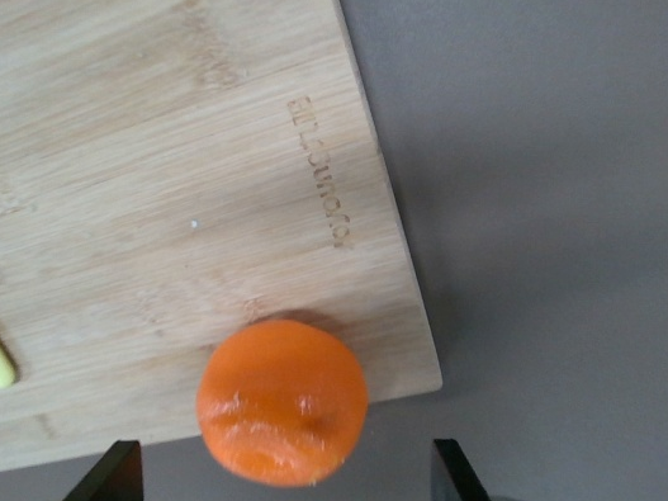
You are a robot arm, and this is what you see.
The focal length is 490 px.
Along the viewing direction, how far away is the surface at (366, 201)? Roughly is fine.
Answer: Around 22 cm.
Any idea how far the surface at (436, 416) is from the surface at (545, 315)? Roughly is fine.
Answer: Straight line: 8 cm.
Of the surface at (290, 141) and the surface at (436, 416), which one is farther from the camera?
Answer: The farther one is the surface at (436, 416).
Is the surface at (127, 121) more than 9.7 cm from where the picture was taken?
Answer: yes
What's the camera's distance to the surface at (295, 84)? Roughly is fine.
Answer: Its depth is about 20 cm.
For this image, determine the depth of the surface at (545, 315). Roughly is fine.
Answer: The surface at (545, 315) sits about 24 cm away.
